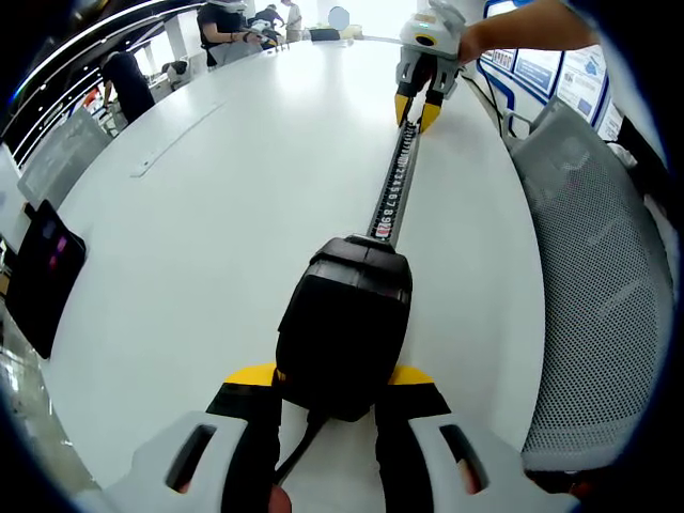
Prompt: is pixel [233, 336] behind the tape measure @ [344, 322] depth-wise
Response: Yes

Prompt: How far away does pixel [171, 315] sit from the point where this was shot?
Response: About 15.3 cm

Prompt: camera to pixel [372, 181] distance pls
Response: About 22.1 cm

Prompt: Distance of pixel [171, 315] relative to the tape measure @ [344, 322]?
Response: About 17.2 cm

